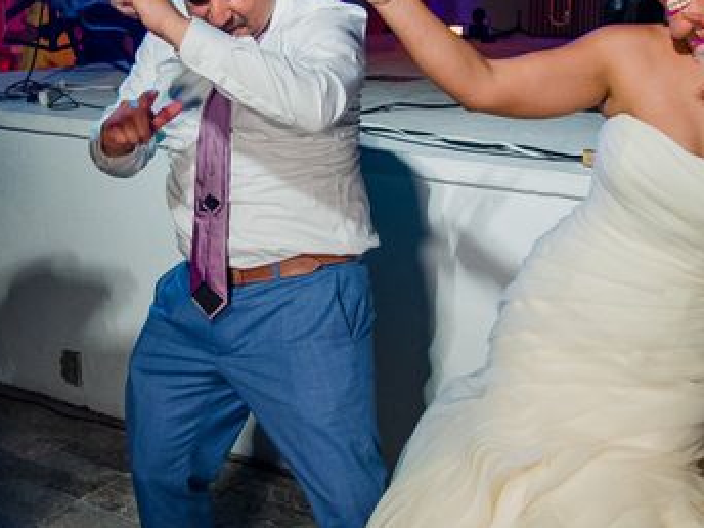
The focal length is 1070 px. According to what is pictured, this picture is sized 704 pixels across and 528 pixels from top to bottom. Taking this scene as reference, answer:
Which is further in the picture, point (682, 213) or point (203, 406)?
point (203, 406)

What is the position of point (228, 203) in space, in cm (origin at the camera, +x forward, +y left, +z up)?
(225, 26, 13)

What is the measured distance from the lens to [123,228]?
378 centimetres

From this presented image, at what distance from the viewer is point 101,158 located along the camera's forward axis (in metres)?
2.31

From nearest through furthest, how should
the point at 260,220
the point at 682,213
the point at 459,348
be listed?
1. the point at 682,213
2. the point at 260,220
3. the point at 459,348

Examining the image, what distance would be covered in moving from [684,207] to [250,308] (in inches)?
34.7

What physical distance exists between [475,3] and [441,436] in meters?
11.1

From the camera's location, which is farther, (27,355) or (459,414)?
(27,355)

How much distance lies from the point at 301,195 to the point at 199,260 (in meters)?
0.26

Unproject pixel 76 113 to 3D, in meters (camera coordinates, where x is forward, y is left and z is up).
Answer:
(3.90, 1.02, 0.56)

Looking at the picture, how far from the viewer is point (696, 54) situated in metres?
1.89

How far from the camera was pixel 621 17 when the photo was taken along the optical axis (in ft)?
27.9

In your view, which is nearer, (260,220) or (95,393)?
(260,220)

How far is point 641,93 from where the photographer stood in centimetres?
191

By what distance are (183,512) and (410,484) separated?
0.76 m

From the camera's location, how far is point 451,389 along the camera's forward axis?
2066mm

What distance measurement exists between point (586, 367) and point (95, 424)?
2.55m

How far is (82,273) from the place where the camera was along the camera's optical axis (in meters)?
3.93

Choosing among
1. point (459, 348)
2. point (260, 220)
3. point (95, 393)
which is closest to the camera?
point (260, 220)

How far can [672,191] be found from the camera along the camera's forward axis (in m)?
1.80

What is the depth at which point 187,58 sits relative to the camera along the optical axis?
188 cm

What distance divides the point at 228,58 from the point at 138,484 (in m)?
1.06

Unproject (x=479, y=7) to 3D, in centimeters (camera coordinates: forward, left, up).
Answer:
(1252, -149, 300)
